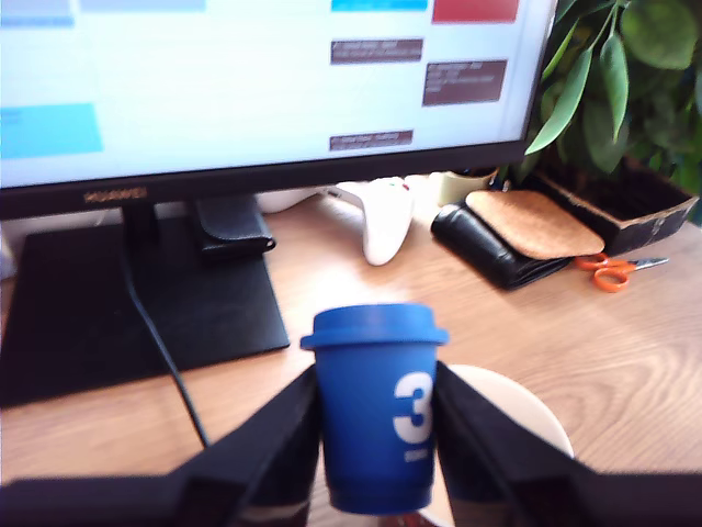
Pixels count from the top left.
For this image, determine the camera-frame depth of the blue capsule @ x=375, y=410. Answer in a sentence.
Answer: Along the camera's viewing axis, the blue capsule @ x=375, y=410 is 10.7 cm out.
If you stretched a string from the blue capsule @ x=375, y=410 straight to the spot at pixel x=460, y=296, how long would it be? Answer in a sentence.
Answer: Measured point to point, the blue capsule @ x=375, y=410 and the spot at pixel x=460, y=296 are 32.0 cm apart.
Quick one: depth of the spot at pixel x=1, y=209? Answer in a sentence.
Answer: The spot at pixel x=1, y=209 lies at roughly 26.2 cm from the camera.
